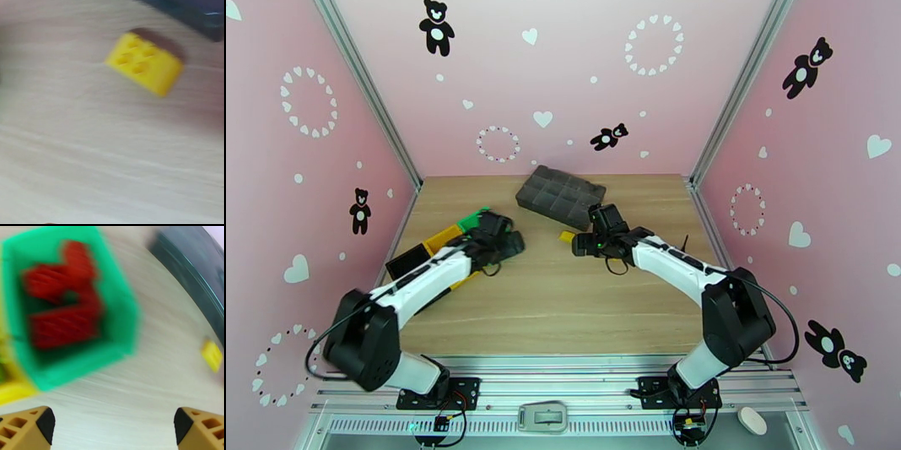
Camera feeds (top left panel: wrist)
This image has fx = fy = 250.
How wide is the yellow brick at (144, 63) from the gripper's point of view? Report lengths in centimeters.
3.3 cm

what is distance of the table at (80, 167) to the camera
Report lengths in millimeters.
218 mm

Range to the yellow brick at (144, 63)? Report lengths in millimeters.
190 mm

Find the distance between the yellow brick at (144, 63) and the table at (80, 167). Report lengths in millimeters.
111 mm

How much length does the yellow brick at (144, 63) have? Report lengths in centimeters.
5.9 cm

